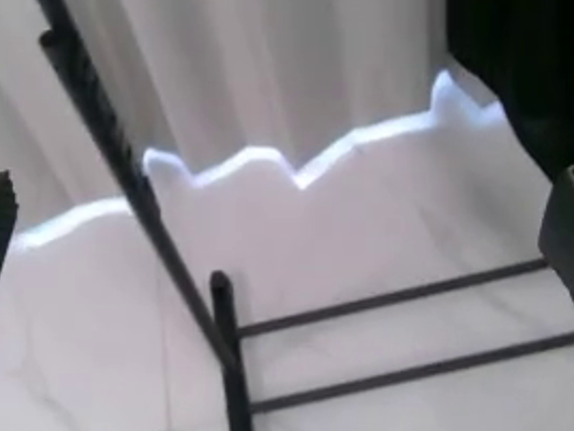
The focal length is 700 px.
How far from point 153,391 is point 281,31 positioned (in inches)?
26.68

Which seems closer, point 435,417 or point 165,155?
point 435,417

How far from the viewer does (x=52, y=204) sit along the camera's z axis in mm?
1361

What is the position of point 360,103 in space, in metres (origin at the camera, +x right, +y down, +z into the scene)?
(0.143, -0.222, 1.423)

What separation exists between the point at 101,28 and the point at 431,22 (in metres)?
0.602

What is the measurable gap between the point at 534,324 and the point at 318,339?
340mm

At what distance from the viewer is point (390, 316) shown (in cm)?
116.8

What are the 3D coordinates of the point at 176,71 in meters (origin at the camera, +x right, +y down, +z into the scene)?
(-0.214, -0.272, 1.317)

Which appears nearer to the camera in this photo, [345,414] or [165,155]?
[345,414]

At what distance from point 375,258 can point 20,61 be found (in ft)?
2.378

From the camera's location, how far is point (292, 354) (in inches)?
45.20

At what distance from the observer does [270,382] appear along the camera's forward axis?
1.123 metres

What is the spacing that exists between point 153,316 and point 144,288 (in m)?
0.062

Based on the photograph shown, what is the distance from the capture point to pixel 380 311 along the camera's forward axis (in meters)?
1.175

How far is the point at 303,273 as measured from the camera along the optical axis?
4.051 feet

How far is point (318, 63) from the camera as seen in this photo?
135.8cm

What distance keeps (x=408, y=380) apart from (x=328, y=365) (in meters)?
0.125

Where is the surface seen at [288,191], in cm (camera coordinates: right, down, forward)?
(-0.3, -4.3, 133.5)

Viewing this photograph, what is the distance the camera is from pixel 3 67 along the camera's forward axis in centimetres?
120.9

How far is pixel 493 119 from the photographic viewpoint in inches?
54.64
